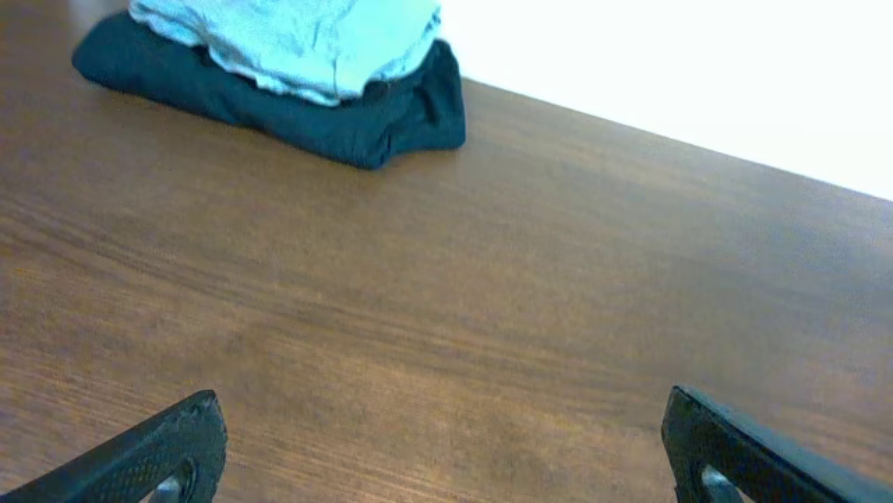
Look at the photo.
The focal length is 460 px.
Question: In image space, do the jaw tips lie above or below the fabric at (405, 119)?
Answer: below

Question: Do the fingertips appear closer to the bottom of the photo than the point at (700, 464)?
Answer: no

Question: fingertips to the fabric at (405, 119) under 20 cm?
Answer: no

